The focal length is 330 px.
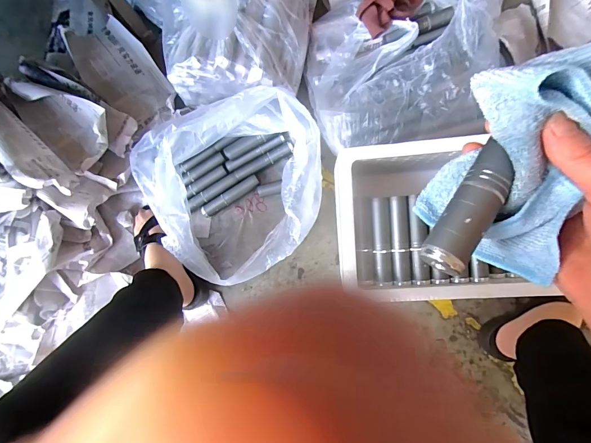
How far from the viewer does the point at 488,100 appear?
197 mm

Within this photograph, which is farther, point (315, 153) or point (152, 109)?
point (152, 109)

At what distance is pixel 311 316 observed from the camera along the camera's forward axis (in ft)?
2.124

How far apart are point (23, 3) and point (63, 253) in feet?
2.423

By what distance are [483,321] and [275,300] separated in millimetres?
378

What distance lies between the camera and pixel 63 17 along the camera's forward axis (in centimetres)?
76.0

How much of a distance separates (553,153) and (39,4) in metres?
1.194

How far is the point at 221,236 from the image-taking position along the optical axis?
67.5cm

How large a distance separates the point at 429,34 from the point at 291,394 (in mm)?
714

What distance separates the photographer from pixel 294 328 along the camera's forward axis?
0.642 meters

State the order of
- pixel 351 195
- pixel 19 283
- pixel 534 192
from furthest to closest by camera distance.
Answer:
pixel 19 283 > pixel 351 195 > pixel 534 192

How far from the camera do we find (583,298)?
0.615 feet

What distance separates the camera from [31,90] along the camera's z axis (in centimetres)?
62.5

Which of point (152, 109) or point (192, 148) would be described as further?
point (152, 109)

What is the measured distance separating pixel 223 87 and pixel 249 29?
121 millimetres

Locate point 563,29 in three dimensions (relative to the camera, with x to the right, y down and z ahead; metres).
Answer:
(0.522, -0.376, 0.682)

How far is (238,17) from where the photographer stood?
22.95 inches

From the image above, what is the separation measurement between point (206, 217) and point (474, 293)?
0.490 meters

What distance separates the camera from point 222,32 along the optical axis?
1.925 ft

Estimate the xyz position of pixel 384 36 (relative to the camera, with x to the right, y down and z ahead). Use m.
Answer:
(0.165, -0.346, 0.631)

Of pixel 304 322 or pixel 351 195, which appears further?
pixel 304 322

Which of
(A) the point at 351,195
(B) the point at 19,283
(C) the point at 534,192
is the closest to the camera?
(C) the point at 534,192

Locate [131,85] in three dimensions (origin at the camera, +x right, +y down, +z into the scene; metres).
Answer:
(-0.351, -0.290, 0.689)
